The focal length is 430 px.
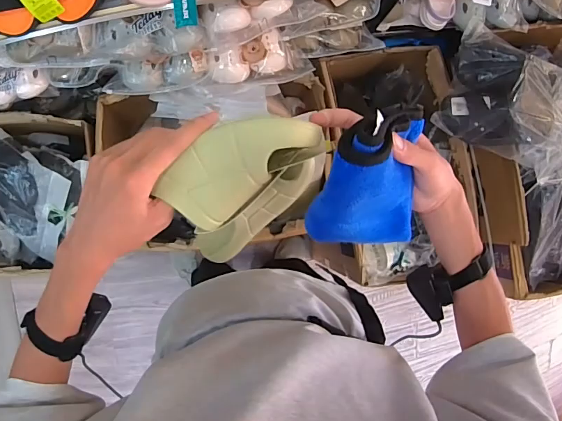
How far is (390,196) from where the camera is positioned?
0.399 metres

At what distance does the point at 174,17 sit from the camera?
0.692m

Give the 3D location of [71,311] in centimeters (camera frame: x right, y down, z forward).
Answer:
(-19.7, 10.3, 37.1)

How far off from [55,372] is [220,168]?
11.23 inches

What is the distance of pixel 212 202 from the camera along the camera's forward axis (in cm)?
36.6

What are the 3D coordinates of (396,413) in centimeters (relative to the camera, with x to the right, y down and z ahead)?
(10.8, 17.2, 32.9)

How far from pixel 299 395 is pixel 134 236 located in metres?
0.200

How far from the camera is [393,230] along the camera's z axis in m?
0.432

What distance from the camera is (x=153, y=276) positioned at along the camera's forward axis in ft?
5.106

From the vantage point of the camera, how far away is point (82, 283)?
0.363 m

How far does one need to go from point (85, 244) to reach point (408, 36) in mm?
1002

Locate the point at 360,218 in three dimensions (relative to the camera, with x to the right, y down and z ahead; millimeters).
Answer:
(76, 9, 402)

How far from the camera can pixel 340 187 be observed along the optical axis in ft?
1.170

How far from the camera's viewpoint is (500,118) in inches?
32.35

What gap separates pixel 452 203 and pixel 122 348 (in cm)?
138.5

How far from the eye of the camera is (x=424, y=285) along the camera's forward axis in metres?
0.467
